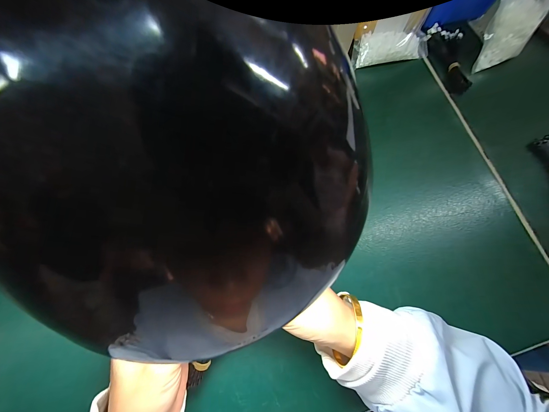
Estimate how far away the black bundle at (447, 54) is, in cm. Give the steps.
Endpoints: (439, 25), (451, 93)
True size ≈ 11.2 cm
Apparent size = sqrt((451 - 439)^2 + (93 - 25)^2) = 69 px
Focal length ≈ 230 px
Distance from the camera = focal length * true size / apparent size = 230 * 11.2 / 69 = 37.3 cm
